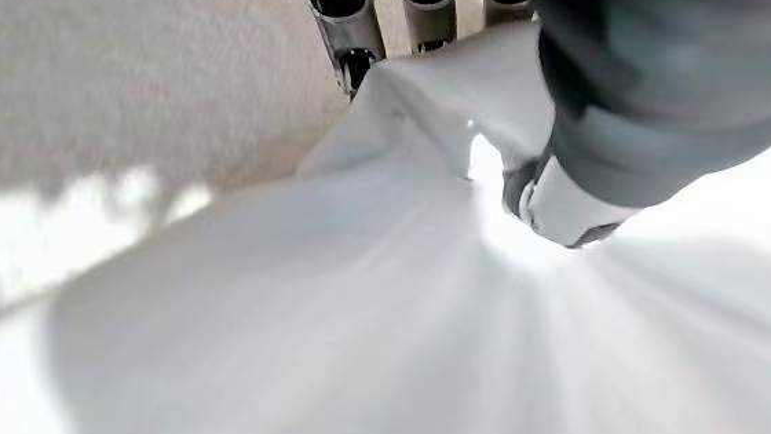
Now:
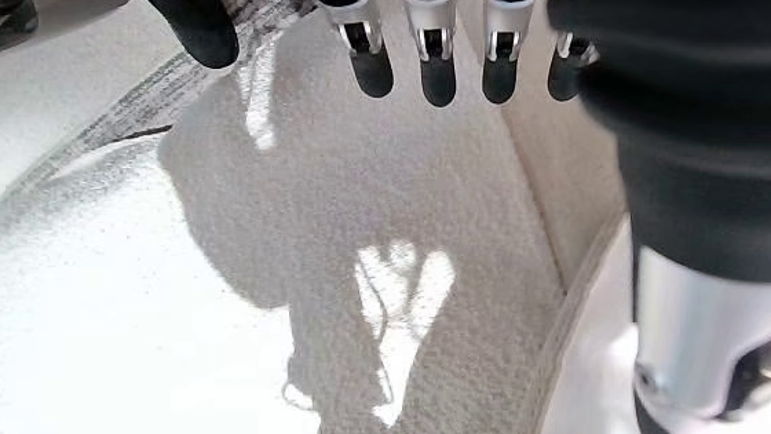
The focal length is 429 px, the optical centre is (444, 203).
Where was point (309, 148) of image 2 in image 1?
out of view
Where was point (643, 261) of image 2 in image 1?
on the gripper
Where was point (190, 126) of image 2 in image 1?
out of view
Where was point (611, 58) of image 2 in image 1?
on the gripper
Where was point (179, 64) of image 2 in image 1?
out of view
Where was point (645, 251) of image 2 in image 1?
on the gripper
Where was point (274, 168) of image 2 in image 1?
out of view
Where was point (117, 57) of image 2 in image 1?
out of view
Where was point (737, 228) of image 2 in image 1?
on the gripper
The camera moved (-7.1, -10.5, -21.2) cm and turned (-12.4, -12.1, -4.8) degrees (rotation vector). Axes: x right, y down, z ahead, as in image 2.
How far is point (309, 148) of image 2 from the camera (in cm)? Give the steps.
In image 1: out of view, so can't triangulate
Depth ≈ 38.3 cm
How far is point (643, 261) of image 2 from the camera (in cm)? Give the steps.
In image 1: it moves with the camera, so can't triangulate
Depth ≈ 8.0 cm
